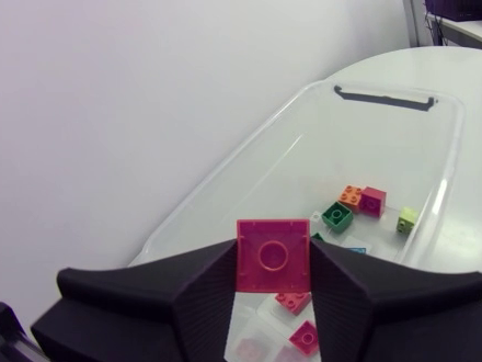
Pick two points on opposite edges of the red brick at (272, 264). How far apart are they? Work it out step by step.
Real size ~ 3.1 cm
Opposite edges: (272, 219), (272, 292)
Apparent size = 292 - 219 = 73 px
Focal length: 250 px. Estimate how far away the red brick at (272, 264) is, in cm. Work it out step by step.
Distance from the camera = focal length * real size / apparent size = 250 * 3.1 / 73 = 10.6 cm
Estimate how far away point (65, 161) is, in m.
0.316
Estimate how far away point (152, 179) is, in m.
0.456
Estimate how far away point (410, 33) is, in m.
0.672
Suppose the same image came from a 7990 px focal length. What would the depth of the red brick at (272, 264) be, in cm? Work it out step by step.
Distance from the camera = focal length * real size / apparent size = 7990 * 3.1 / 73 = 339.3 cm
